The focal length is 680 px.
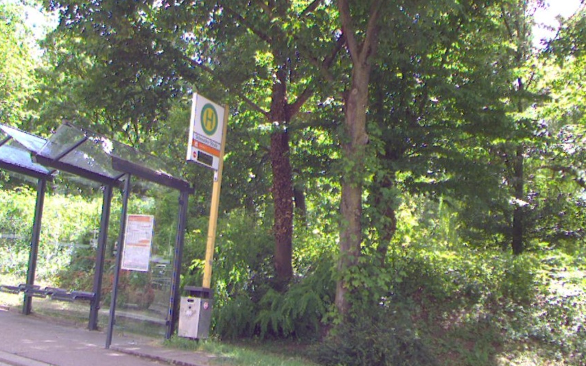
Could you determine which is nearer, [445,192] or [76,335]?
[76,335]

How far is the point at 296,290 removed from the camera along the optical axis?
11.8 metres

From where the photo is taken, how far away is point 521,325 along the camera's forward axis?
12.3 m

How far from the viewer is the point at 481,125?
1191 cm

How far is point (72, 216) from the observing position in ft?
61.1

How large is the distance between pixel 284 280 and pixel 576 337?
211 inches

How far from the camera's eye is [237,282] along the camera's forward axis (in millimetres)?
13043

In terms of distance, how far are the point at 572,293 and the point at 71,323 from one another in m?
8.90

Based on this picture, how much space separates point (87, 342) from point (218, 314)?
3.20 metres

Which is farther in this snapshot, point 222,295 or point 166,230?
point 166,230

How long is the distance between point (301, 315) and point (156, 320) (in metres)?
3.09

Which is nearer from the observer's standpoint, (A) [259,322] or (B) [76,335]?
(B) [76,335]

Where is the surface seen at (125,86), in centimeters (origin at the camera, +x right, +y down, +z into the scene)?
(-328, -181, 1326)

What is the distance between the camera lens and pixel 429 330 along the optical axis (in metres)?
12.3

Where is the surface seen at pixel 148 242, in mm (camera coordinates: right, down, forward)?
(-2218, 878, 10178)

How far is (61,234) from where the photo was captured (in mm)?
18157

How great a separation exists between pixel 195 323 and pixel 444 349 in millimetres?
4578

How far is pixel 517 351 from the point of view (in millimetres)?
11502

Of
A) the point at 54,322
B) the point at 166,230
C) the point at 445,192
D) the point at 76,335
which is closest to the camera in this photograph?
the point at 76,335

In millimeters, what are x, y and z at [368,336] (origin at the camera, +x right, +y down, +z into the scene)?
(1075, 2119, 9654)

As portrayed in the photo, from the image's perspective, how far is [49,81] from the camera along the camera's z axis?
32553mm

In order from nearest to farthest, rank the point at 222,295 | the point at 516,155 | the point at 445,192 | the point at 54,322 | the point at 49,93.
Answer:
1. the point at 54,322
2. the point at 445,192
3. the point at 222,295
4. the point at 516,155
5. the point at 49,93

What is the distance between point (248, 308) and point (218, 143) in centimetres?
330
